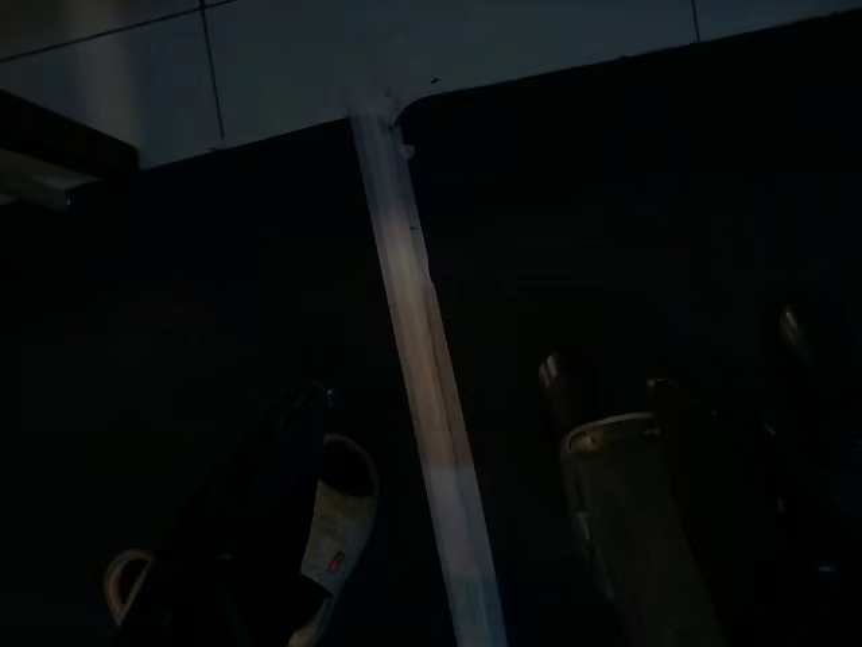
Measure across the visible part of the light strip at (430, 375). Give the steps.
Actual span ≈ 6.2 cm
Edge pixels: (404, 381), (453, 371)
Span in pixels = √((453 − 404)² + (381 − 371)²) = 50 px
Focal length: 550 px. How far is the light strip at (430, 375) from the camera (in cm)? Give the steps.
Depth = focal length × actual span / span in pixels = 550 × 6.2 / 50 = 68.2 cm
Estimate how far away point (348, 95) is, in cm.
68.2
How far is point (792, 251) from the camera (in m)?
0.615
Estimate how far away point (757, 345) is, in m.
0.623
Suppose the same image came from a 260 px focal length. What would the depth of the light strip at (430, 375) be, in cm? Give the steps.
Depth = focal length × actual span / span in pixels = 260 × 6.2 / 50 = 32.2 cm
